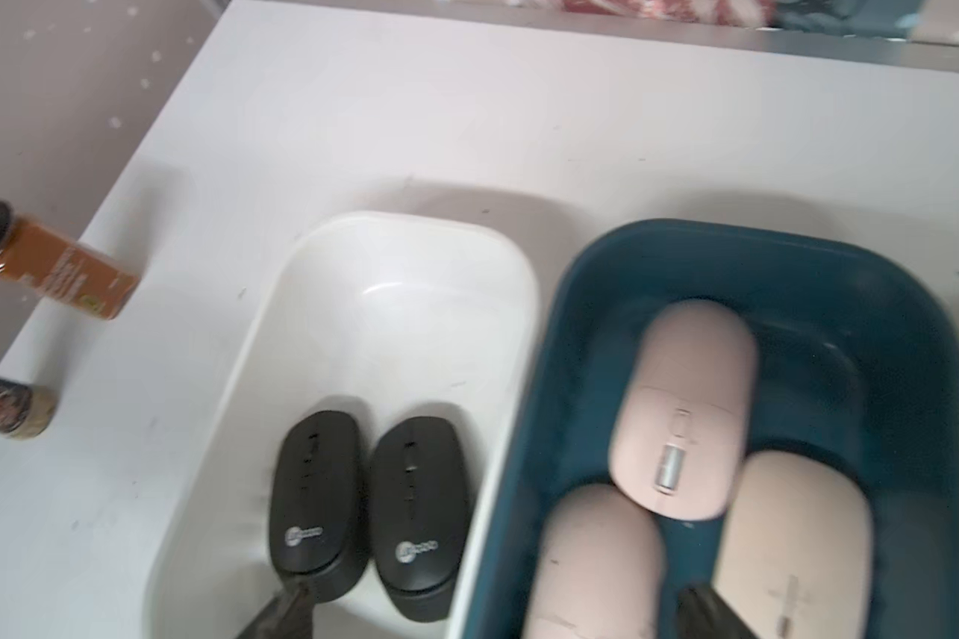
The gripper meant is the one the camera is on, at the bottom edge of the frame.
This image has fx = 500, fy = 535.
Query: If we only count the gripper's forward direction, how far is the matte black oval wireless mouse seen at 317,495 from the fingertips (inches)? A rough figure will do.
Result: 6 inches
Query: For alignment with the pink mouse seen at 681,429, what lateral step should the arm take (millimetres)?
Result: right 87 millimetres
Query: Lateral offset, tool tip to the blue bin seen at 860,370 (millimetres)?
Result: right 180 millimetres
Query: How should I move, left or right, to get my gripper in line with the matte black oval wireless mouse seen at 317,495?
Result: left
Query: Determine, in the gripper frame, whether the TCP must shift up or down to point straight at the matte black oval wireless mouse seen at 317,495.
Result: down
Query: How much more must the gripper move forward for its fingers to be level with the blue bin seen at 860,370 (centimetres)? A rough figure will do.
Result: 15 centimetres
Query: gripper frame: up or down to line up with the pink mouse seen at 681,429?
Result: down
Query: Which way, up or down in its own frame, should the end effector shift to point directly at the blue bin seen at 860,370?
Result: down
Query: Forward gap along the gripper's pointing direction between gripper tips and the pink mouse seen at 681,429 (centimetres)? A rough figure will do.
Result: 13 centimetres
